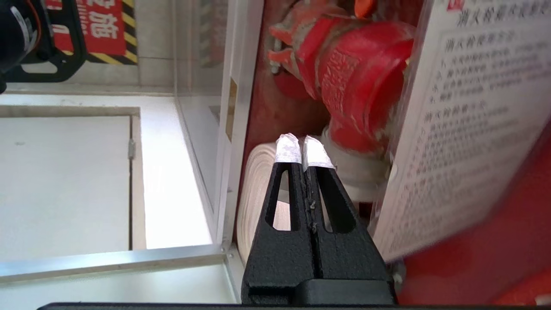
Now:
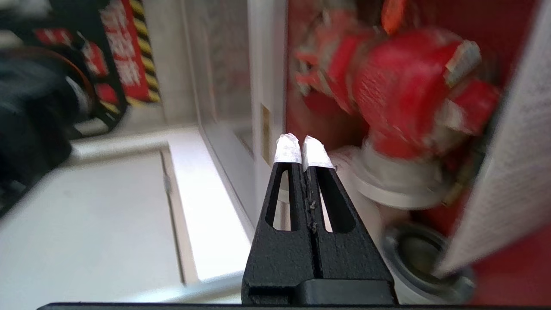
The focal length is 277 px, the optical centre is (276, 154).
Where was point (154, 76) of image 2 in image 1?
[134, 36]
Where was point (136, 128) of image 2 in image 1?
[107, 87]
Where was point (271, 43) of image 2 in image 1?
[247, 14]
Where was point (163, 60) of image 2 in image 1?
[145, 20]
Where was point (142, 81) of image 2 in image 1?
[120, 39]
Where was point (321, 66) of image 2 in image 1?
[294, 47]
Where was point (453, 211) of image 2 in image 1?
hidden
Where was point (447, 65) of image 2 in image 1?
[406, 61]
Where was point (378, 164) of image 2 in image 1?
[332, 153]
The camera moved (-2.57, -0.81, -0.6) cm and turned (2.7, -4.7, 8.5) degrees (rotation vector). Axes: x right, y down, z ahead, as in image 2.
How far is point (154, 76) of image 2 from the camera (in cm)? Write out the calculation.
Same point in image 1: (134, 36)
Lens distortion: small
Without the rotation = (134, 36) rotated by (-2.7, 4.7, -8.5) degrees = (150, 75)
Parallax in x = 150 - 154 = -4 px, too small to triangulate
Depth ~ 144.9 cm
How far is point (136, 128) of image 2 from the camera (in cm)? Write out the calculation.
Same point in image 1: (107, 87)
Lens distortion: small
Without the rotation = (107, 87) rotated by (-2.7, 4.7, -8.5) degrees = (131, 126)
Parallax in x = 131 - 136 = -5 px, too small to triangulate
Depth ~ 154.4 cm
